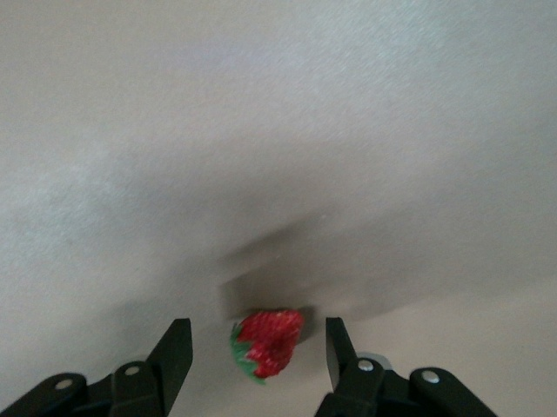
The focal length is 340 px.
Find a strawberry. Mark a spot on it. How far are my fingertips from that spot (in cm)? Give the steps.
Where the fingertips would meet: pixel (258, 332), depth ~ 16.4 cm
Strawberry: pixel (264, 340), depth ~ 15.4 cm
Forward = object depth - fingertip depth = 15.4 - 16.4 = -1.0 cm
Right of the fingertips ~ 0.3 cm
Down from the fingertips ~ 0.1 cm
Distance = sqrt(forward**2 + right**2 + down**2) = sqrt((-1.0)**2 + 0.3**2 + 0.1**2) = 1.0 cm
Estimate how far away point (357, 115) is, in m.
0.151
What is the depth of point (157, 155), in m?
0.158
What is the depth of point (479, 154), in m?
0.154
